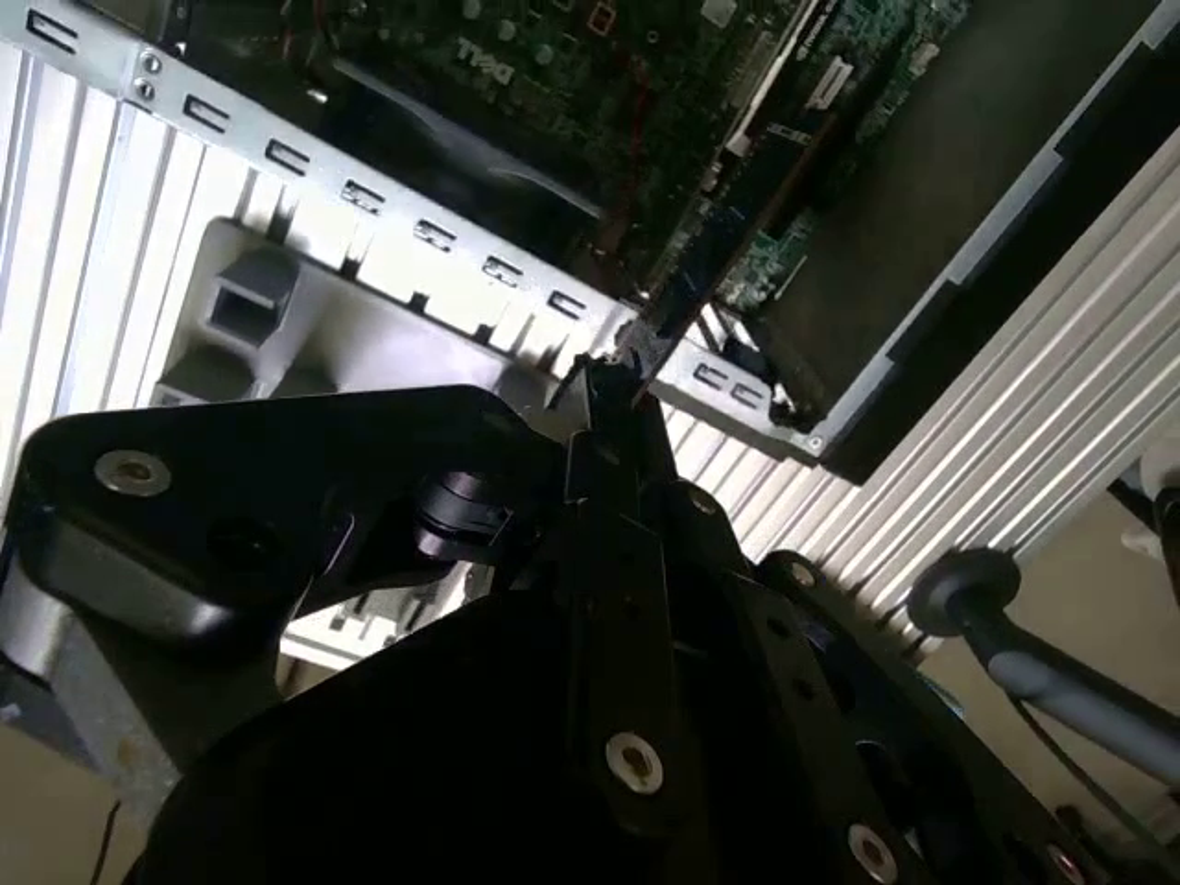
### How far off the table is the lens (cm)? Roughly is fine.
39 centimeters

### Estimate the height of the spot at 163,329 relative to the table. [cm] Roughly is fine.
0 centimeters

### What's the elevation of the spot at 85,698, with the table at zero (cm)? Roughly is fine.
34 centimeters

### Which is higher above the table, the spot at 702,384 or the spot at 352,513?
the spot at 352,513

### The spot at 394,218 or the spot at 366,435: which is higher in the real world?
the spot at 366,435

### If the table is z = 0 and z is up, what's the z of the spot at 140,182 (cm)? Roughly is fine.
0 centimeters

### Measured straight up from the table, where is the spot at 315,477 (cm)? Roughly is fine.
32 centimeters

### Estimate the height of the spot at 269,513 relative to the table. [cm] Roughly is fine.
33 centimeters

